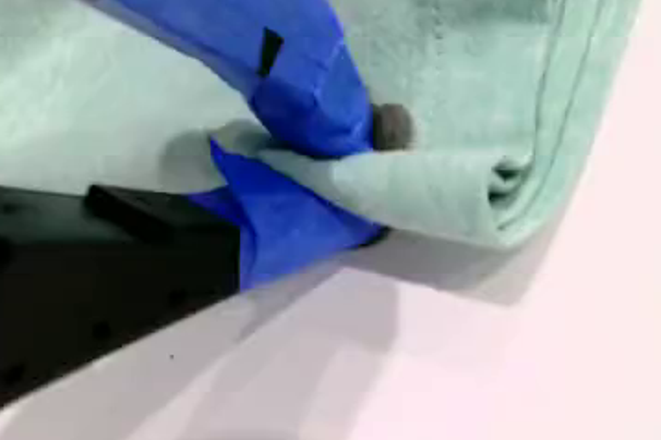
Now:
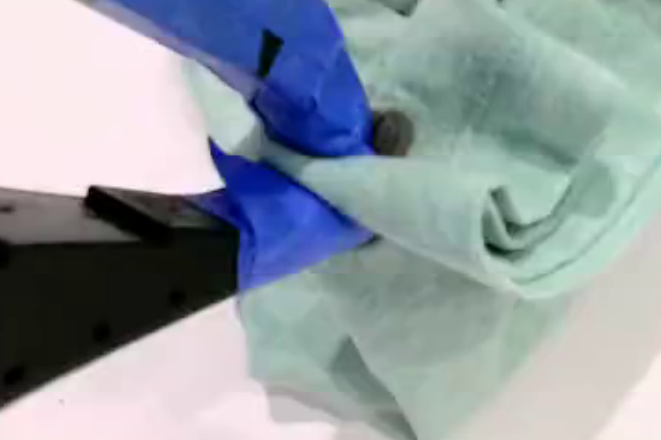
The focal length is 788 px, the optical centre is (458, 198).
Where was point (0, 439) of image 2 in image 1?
out of view
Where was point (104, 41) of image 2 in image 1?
out of view
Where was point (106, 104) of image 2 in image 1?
out of view
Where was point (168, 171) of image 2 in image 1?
out of view
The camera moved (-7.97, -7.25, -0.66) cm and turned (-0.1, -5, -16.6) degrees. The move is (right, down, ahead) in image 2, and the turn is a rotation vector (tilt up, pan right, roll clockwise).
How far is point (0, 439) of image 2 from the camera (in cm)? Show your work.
In image 1: out of view, so can't triangulate
Depth by eye ≈ 22.9 cm
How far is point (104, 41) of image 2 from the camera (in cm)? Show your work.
In image 1: out of view, so can't triangulate
Depth by eye ≈ 30.0 cm
